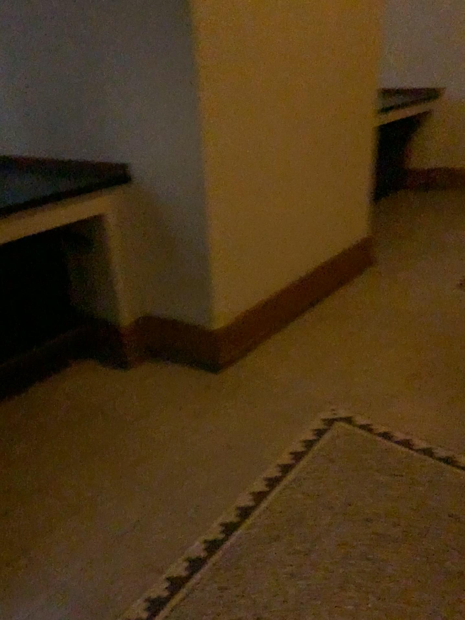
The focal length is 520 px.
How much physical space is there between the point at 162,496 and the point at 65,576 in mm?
389

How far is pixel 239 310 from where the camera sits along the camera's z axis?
8.46 feet

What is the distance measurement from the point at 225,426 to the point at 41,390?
913mm

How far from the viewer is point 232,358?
2.54 meters

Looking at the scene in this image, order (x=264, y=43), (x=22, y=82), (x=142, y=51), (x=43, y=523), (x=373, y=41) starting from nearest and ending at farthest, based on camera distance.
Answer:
(x=43, y=523) → (x=142, y=51) → (x=264, y=43) → (x=22, y=82) → (x=373, y=41)

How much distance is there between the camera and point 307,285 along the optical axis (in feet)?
9.94

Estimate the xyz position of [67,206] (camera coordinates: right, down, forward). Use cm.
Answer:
(-68, -41, 215)

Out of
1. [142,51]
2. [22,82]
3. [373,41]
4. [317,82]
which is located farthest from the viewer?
[373,41]

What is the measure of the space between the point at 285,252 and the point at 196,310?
67 cm

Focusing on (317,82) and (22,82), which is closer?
(22,82)

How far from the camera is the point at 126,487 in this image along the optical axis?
1834 mm

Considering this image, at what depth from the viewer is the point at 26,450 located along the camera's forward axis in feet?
6.68

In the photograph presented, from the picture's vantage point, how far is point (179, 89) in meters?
2.00

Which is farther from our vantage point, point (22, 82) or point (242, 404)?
point (22, 82)

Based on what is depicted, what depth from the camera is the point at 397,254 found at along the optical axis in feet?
12.3

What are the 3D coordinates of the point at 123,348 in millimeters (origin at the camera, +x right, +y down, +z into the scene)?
(-531, 224, 2549)

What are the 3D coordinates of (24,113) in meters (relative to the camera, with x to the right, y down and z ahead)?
(-0.99, -0.90, 2.46)

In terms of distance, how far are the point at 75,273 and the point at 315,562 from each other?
1.66 meters

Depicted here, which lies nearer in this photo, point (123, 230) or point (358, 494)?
point (358, 494)

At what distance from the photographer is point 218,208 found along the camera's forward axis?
2.25m

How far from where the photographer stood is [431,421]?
208 centimetres

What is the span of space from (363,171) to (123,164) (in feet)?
5.62

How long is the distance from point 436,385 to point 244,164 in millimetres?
1299
